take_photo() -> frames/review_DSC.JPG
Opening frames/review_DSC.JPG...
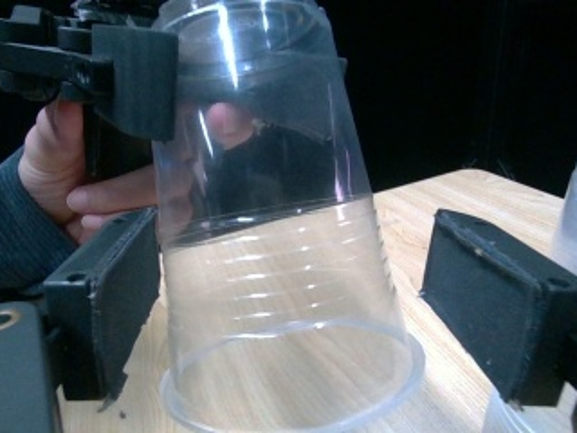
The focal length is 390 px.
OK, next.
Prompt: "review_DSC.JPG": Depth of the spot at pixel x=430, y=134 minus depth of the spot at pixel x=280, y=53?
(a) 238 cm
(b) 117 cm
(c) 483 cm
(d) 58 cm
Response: b

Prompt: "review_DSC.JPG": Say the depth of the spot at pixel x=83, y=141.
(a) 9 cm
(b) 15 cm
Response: b

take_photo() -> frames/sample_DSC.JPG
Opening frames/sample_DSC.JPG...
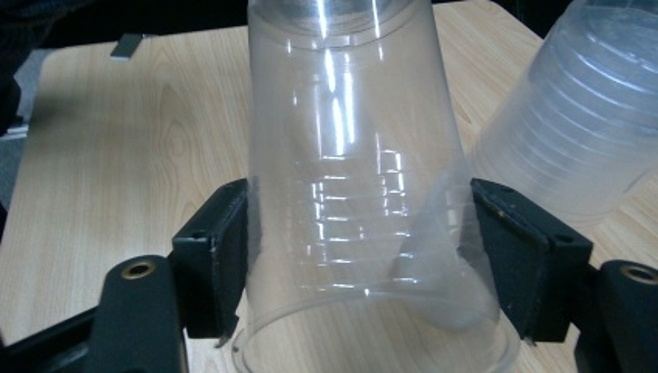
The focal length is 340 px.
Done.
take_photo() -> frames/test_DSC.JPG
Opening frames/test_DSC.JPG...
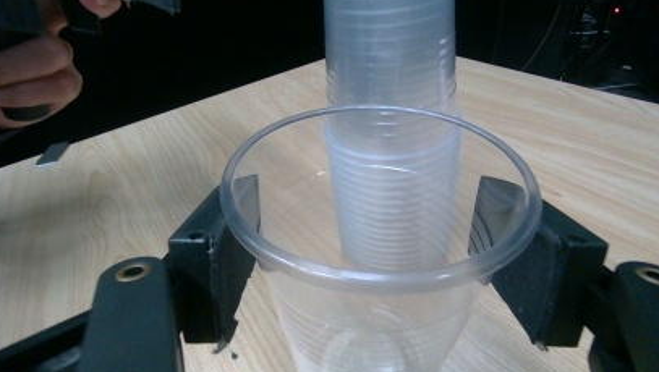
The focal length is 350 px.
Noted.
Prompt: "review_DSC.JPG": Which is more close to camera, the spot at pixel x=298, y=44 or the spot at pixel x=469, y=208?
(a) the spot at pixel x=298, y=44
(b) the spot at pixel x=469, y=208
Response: a

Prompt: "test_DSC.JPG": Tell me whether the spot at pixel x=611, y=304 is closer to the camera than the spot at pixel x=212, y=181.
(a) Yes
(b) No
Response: a

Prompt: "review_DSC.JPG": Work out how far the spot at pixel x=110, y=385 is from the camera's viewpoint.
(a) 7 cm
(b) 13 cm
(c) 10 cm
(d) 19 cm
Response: a

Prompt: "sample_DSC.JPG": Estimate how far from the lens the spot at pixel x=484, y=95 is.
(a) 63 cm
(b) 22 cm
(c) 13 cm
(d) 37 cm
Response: d

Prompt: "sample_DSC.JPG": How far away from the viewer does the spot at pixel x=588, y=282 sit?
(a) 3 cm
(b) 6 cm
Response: b

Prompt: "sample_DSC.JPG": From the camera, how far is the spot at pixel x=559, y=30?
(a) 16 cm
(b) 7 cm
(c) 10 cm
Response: c

